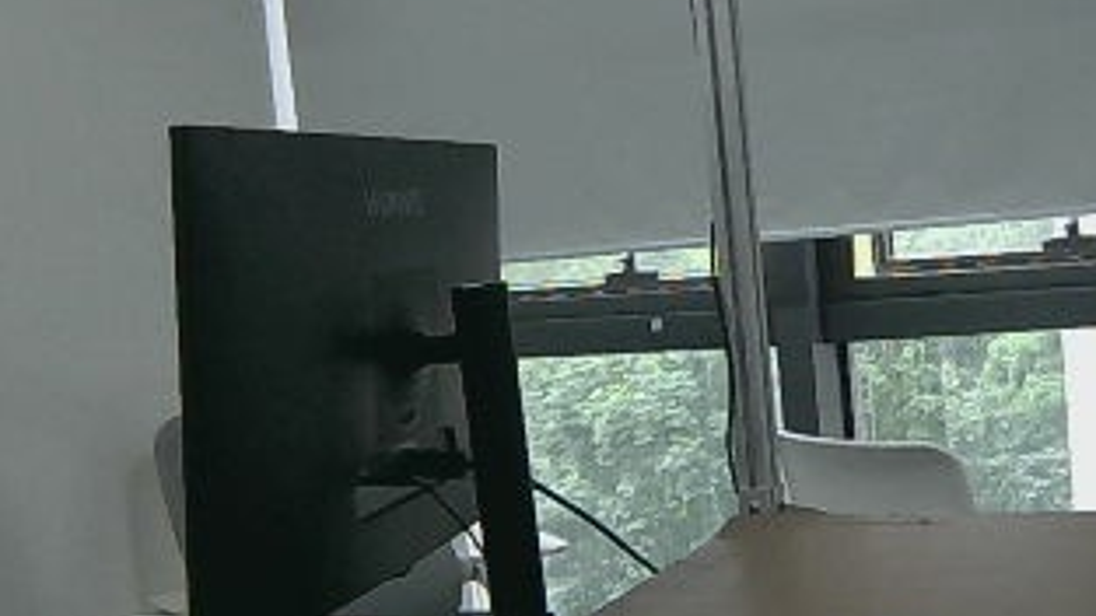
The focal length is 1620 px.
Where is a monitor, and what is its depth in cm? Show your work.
Pixel: (355, 432)
Edge pixels: (352, 139), (366, 594)
Size in the image = √((366 - 352)² + (594 - 139)²) = 455 px
Physical size ≈ 31.2 cm
Distance from the camera = focal length × physical size / size in the image = 1620 × 31.2 / 455 = 111.1 cm
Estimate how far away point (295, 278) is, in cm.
103.0
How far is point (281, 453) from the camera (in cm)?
100.7
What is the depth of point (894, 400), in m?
2.790
